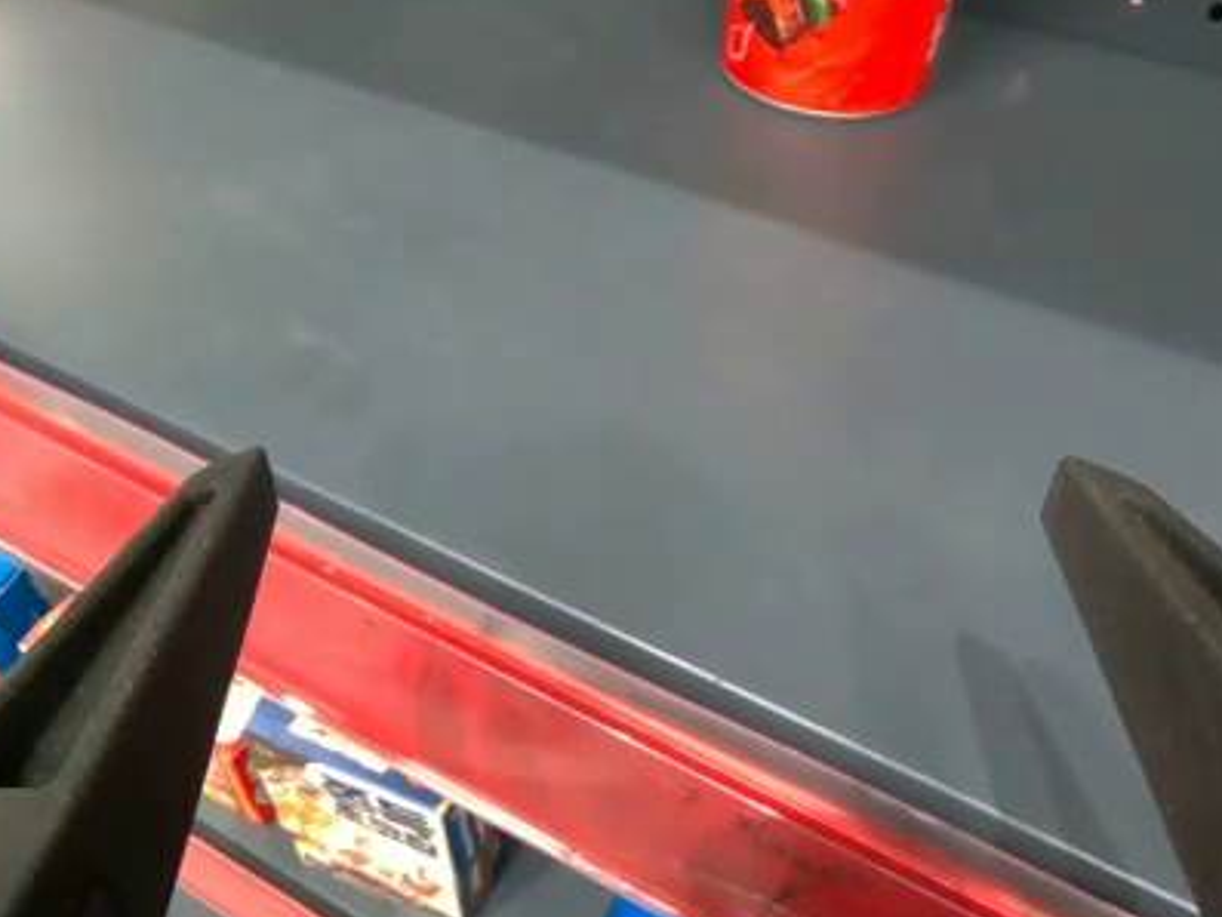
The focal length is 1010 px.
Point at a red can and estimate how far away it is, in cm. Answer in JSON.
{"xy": [838, 35], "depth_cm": 27.6}
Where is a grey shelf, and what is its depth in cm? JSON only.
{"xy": [909, 330], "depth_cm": 22.4}
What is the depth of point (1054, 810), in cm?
15.5
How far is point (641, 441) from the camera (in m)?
0.202
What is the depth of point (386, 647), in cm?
18.5
